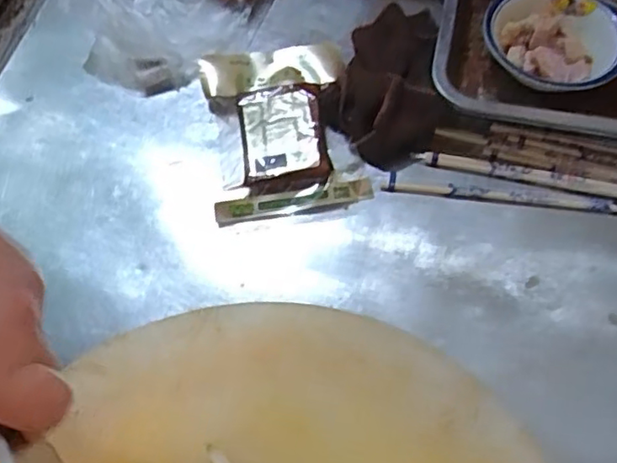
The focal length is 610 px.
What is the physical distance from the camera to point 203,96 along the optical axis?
1.918 ft

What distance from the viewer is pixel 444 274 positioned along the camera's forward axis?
0.484 m

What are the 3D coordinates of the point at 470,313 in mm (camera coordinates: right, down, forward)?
(127, 64, 467)

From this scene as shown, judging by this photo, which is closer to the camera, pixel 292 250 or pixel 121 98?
pixel 292 250

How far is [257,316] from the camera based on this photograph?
41.8 cm

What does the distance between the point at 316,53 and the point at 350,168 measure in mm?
139

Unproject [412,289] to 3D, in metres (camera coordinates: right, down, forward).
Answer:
(0.083, 0.046, 0.481)

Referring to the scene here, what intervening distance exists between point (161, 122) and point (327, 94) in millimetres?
159

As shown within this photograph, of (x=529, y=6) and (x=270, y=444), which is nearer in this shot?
(x=270, y=444)

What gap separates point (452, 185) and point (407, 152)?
50 millimetres

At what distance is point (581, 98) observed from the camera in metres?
0.562

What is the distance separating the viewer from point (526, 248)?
0.486 metres

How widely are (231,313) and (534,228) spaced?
0.259m

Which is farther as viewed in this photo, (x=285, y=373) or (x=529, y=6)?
(x=529, y=6)

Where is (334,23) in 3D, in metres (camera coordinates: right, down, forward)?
(0.027, -0.210, 0.619)

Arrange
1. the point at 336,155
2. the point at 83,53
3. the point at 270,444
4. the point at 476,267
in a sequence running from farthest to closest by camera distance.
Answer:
1. the point at 83,53
2. the point at 336,155
3. the point at 476,267
4. the point at 270,444

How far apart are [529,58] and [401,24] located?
13.0 cm

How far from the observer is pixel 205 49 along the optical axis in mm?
590

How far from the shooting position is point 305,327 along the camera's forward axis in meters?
0.408

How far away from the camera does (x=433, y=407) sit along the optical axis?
0.378 metres

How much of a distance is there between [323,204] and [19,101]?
0.319 meters

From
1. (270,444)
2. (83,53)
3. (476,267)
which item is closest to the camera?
(270,444)

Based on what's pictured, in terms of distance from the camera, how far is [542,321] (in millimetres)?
457
